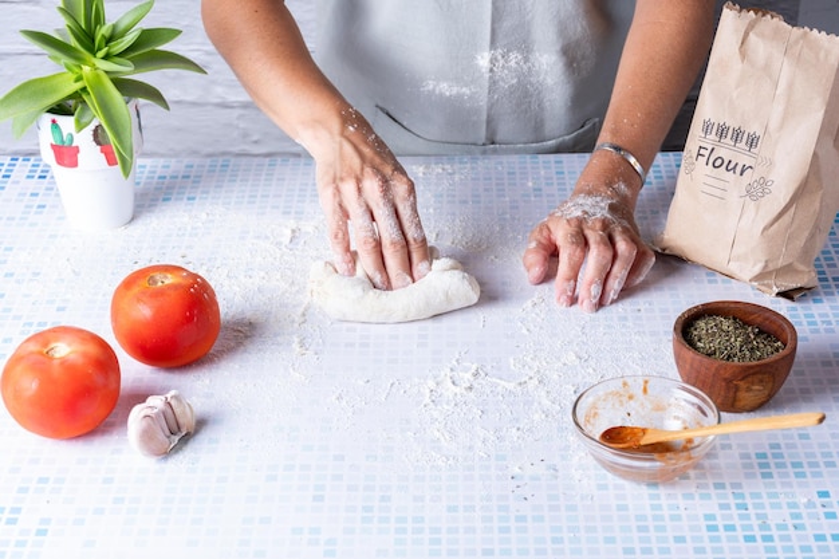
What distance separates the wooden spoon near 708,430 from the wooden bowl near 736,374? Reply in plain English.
Looks like 6.0 centimetres.

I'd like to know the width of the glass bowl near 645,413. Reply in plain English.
Approximately 9.8 centimetres.

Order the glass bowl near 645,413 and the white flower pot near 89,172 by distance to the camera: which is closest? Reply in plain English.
I'd say the glass bowl.

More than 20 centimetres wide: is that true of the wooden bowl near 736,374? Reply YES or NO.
NO

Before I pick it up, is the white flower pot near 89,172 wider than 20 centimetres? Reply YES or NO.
NO

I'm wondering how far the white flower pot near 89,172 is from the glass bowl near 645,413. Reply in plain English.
It's about 48.8 centimetres.

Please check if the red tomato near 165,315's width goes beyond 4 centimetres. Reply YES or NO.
YES

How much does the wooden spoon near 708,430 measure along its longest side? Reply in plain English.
Looks like 14.9 centimetres.

